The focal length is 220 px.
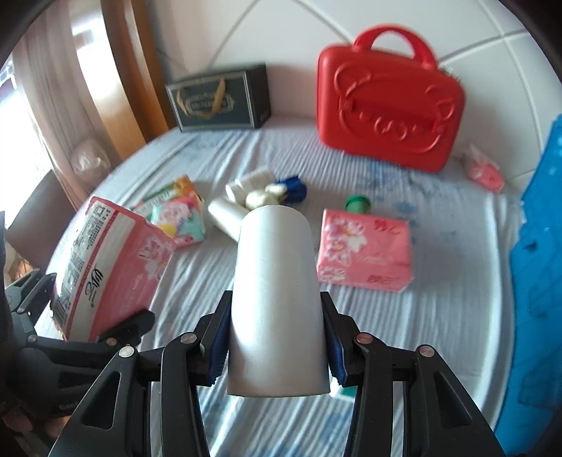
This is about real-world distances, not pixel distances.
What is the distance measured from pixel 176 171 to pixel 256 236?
1.456ft

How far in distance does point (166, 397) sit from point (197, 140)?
63.0 cm

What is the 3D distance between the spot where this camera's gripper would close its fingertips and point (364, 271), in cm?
13.4

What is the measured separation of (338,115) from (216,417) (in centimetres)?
49.9

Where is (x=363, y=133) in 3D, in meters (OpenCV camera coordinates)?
(0.166, -0.205, 0.354)

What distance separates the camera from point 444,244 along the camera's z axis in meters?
0.279

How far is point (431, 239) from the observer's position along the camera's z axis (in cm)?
28.8

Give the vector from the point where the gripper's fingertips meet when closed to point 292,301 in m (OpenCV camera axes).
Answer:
(0.006, -0.010, -0.038)

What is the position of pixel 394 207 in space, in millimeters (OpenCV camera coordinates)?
(205, -56, 333)

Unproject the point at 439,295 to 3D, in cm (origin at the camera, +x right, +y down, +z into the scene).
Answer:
(23.0, 7.7, 23.3)

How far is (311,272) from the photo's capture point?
10.8cm

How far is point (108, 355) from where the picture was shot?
0.080m

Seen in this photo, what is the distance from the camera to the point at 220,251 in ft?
1.021

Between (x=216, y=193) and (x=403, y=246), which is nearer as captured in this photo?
(x=403, y=246)

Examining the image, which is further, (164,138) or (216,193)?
(164,138)

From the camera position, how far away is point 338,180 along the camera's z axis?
382 mm

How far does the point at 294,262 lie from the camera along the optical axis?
10.5 centimetres

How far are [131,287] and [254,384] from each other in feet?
0.337

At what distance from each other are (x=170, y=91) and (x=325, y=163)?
0.497 metres

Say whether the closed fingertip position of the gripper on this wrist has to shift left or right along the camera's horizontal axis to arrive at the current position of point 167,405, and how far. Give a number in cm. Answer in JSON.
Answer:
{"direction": "left", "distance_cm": 3.1}

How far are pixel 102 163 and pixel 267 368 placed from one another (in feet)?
4.606

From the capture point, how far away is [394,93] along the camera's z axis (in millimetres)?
268

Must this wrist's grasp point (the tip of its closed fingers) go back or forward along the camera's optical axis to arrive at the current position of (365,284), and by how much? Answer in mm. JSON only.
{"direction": "forward", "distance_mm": 114}

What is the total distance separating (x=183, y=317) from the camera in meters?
0.254

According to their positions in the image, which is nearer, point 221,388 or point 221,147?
point 221,388

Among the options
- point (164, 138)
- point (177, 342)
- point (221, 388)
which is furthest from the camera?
point (164, 138)

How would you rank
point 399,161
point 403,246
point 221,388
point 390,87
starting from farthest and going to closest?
point 399,161 > point 390,87 > point 403,246 > point 221,388
